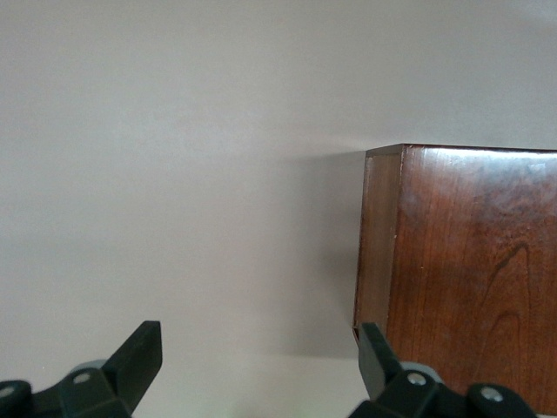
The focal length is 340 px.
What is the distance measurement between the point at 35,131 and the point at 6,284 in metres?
0.31

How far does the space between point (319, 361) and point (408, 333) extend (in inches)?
11.30

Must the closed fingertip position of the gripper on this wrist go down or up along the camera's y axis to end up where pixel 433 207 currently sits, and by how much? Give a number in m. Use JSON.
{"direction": "up", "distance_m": 0.068}

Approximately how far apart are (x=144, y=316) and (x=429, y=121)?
25.88 inches

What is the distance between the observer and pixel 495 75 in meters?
0.58

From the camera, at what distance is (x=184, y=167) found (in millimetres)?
628

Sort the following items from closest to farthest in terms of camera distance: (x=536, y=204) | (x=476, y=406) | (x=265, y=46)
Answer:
1. (x=476, y=406)
2. (x=536, y=204)
3. (x=265, y=46)

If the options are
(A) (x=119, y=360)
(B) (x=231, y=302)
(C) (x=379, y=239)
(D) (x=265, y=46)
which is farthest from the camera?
(B) (x=231, y=302)

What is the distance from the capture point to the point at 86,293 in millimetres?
668

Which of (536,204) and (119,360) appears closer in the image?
(119,360)

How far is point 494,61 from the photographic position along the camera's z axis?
0.58m

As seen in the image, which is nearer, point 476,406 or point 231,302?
point 476,406

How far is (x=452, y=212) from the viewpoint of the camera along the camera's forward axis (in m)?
0.41

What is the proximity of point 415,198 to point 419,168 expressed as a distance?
0.04 m

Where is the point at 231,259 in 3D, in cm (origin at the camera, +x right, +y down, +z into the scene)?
(-9.6, 9.0, 64.7)

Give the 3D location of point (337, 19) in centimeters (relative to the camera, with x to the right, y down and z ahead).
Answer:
(9.7, -33.5, 58.1)

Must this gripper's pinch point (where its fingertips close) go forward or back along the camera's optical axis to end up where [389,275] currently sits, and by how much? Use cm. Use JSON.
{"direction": "forward", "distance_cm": 26.6}

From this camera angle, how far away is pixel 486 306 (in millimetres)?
424

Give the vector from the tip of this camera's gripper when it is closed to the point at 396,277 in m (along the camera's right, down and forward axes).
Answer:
(0.155, 0.019, 0.260)

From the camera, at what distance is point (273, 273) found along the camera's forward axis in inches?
25.50

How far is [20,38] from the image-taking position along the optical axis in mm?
607

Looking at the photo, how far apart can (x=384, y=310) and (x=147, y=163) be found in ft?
1.58

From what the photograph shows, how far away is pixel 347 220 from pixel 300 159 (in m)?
0.14

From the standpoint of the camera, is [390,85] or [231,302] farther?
[231,302]

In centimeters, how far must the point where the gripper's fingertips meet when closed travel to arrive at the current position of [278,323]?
52.0

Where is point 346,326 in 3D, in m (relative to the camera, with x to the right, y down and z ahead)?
(0.128, 0.223, 0.656)

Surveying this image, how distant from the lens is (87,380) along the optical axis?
107 millimetres
